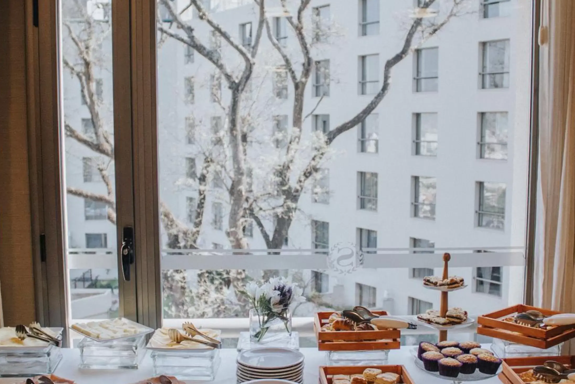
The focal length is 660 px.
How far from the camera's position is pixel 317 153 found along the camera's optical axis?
2.62 meters

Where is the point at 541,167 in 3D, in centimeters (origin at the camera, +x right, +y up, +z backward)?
(95, 9, -247)

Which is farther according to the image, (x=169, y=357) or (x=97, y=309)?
(x=97, y=309)

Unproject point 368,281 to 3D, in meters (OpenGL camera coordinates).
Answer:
(0.32, -0.36, -2.65)

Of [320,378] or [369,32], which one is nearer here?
[320,378]

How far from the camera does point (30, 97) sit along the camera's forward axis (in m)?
2.50

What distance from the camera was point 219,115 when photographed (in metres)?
2.59

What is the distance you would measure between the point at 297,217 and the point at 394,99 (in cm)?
60

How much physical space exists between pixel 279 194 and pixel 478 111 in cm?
85

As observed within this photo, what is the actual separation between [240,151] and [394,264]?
0.77 meters

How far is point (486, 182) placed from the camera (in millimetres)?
2623

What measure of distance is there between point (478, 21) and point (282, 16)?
77 cm

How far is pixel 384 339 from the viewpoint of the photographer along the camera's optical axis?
213cm

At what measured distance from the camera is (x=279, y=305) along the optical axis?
227cm

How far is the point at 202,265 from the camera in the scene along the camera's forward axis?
2.64m

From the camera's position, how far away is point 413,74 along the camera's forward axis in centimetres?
260

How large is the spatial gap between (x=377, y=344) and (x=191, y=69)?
1.25 meters

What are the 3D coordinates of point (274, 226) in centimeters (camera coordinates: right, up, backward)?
(-5, -14, -263)

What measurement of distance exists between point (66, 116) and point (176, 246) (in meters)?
0.66

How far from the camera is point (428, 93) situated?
8.52ft

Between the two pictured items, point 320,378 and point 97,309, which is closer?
point 320,378
